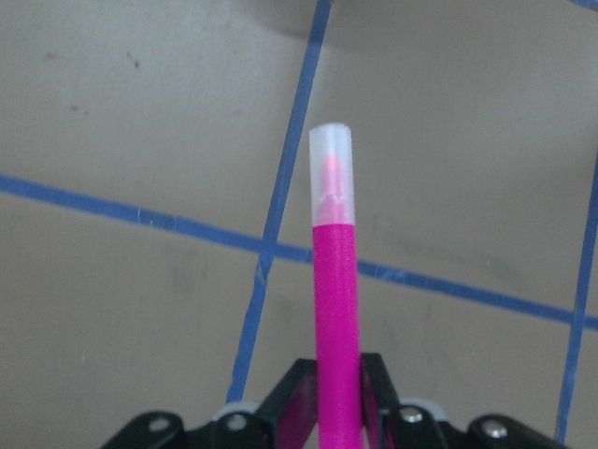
**Question:** the depth at the spot at 37,333 in cm?
**Answer:** 26.1 cm

**Question:** What's the distance to the spot at 219,238 from the camera position in cm?
**Answer:** 28.3 cm

**Question:** Find the depth of the spot at 479,292. Measure in cm.
**Answer:** 31.1 cm

**Question:** Camera-to-spot at 234,150 range in cm?
**Answer:** 28.8 cm

**Question:** What's the range from the camera to the spot at 8,225 in cm?
**Answer:** 26.2 cm

**Question:** How far into the scene is the spot at 224,210, counting from the camera in cm?
**Answer:** 28.4 cm

**Question:** Say the depth of the spot at 477,139. Measure in cm.
**Answer:** 31.8 cm

